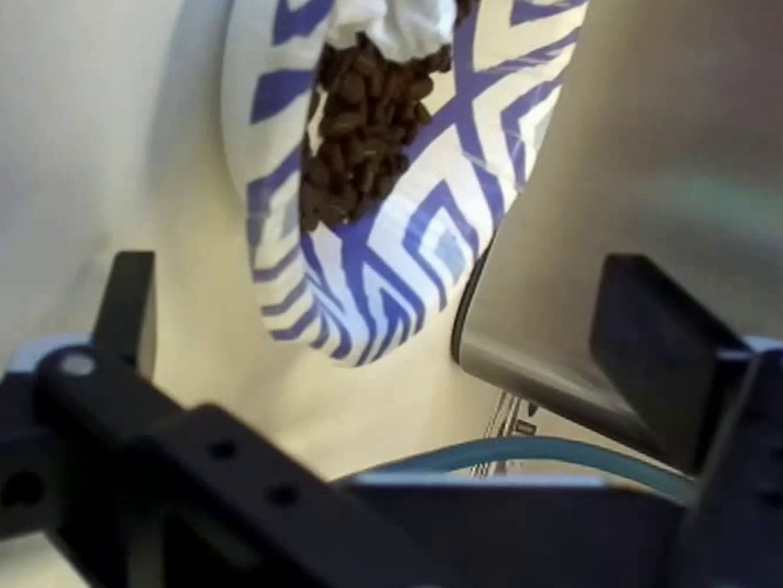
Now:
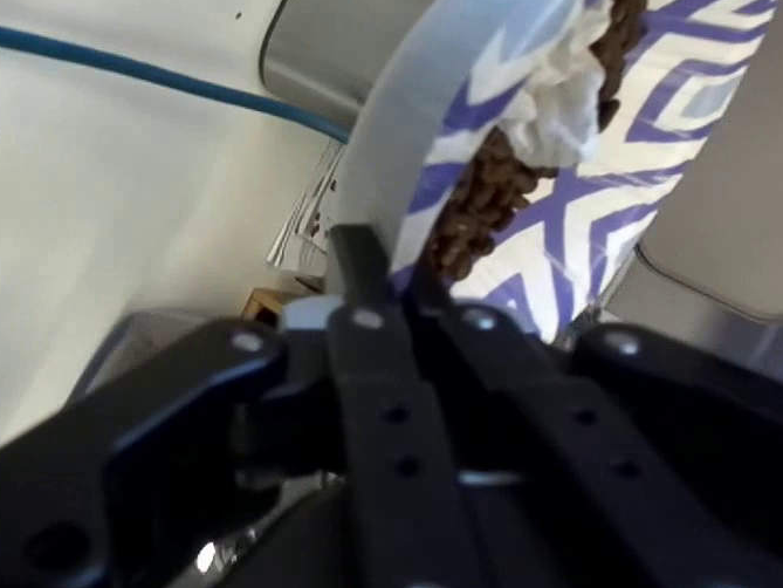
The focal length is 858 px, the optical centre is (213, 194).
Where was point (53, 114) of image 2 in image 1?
hidden
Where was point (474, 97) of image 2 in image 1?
moved
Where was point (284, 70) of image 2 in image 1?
[482, 359]
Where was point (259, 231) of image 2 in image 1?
hidden
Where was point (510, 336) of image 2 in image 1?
on the gripper
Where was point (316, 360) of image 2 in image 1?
on the gripper
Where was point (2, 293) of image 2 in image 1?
out of view
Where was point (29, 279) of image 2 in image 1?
out of view
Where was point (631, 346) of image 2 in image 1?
on the gripper
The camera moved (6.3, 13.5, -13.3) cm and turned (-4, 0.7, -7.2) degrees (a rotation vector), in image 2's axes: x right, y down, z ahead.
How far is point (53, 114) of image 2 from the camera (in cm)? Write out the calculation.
In image 1: hidden, so can't triangulate
Estimated depth ≈ 41.4 cm
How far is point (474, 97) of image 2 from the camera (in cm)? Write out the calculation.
In image 1: it moved, so can't triangulate
Estimated depth ≈ 14.5 cm
